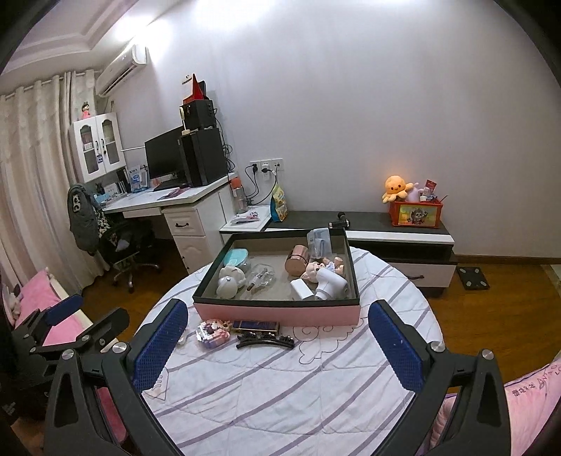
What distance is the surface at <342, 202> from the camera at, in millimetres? 1451 mm
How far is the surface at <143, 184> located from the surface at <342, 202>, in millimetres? 1943 mm
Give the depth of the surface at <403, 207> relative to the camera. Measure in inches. 44.0 in
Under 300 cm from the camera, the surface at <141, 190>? Yes
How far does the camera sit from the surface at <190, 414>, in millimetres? 208 mm
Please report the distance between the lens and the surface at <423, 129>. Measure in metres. 1.009 m
